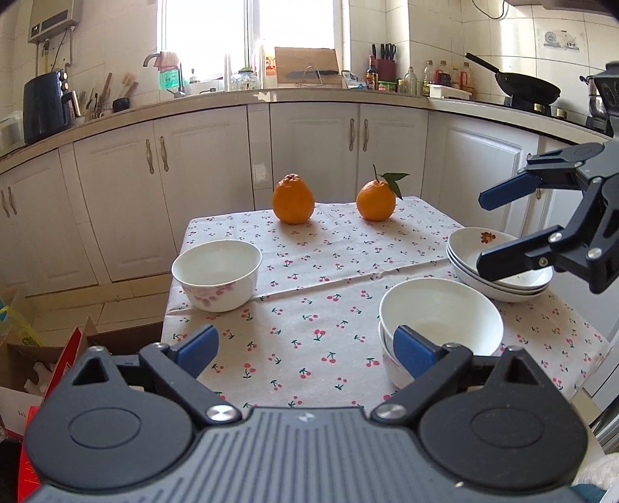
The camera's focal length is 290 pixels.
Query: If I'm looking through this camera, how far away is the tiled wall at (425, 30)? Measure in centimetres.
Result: 114.7 centimetres
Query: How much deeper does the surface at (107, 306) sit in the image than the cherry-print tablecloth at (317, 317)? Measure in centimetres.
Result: 83.5 centimetres
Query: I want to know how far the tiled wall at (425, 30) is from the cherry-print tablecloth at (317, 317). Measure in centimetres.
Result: 173.4 centimetres
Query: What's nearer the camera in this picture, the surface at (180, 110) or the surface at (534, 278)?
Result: The surface at (534, 278)
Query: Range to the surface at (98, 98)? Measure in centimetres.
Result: 104.8 centimetres
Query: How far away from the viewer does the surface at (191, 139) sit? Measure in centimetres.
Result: 97.8 centimetres
